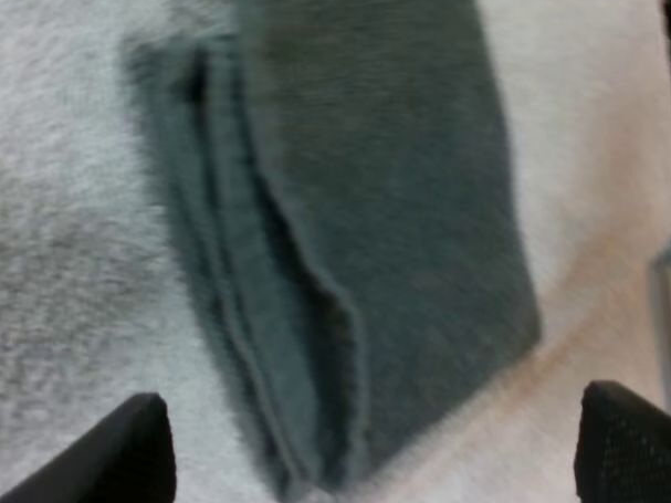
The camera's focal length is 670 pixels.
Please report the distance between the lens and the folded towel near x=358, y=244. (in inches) 9.3 in from the camera.
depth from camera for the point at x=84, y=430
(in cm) Around 17.4 cm.
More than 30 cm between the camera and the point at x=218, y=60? no
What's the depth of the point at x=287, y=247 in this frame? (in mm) About 216 mm from the camera.
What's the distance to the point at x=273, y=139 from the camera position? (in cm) Looks like 21.2 cm.
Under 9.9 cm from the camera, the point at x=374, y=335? no
